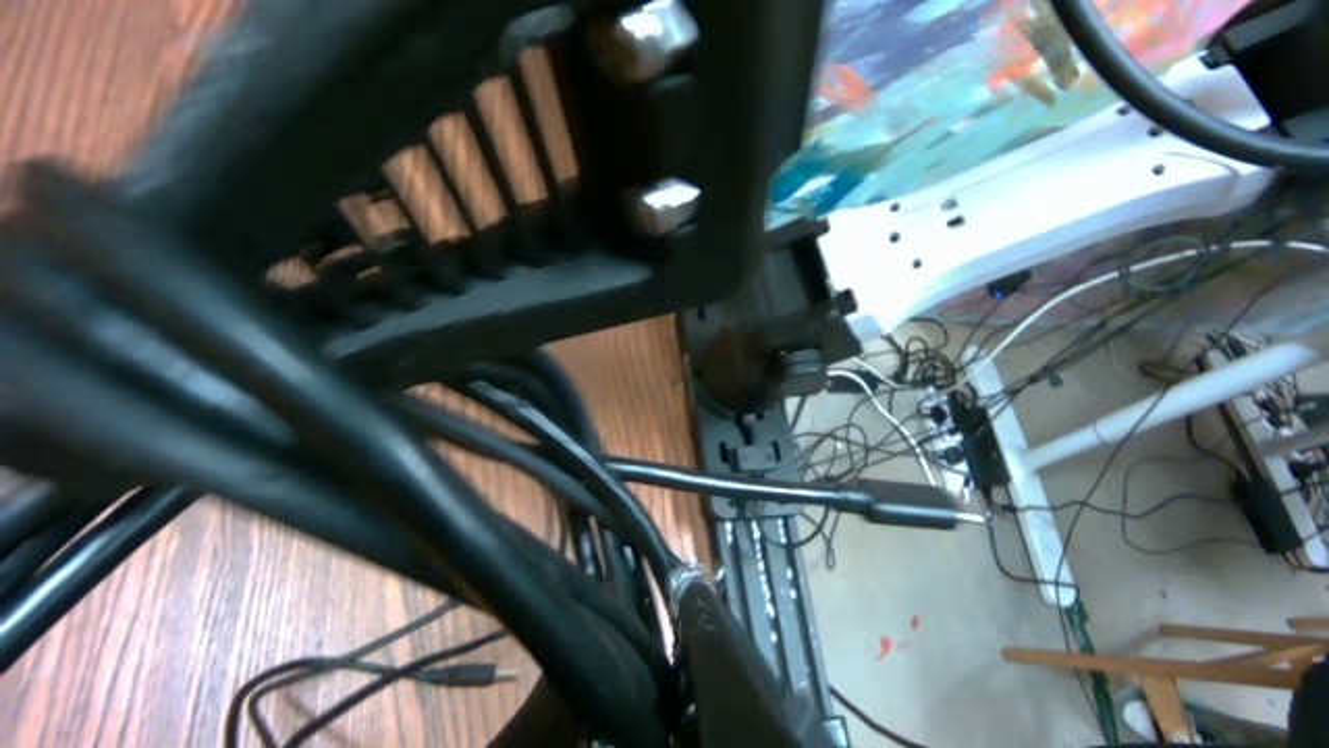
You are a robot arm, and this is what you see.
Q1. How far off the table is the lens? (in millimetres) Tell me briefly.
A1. It's 437 millimetres up.

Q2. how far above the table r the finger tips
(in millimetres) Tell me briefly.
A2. The drop is 341 millimetres.

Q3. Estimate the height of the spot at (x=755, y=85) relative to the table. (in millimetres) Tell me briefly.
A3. It's 394 millimetres up.

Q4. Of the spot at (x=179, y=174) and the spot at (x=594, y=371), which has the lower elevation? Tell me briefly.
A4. The spot at (x=594, y=371) is lower.

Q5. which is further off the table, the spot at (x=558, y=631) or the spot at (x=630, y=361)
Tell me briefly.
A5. It's the spot at (x=558, y=631).

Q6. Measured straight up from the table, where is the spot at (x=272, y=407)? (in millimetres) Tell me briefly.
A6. Its height is 381 millimetres.

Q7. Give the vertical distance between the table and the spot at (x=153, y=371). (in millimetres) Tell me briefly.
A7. Its height is 379 millimetres.

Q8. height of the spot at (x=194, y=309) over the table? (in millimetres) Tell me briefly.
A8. Its height is 383 millimetres.

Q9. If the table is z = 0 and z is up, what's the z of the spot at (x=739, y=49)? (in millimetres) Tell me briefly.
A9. It's 397 millimetres up.

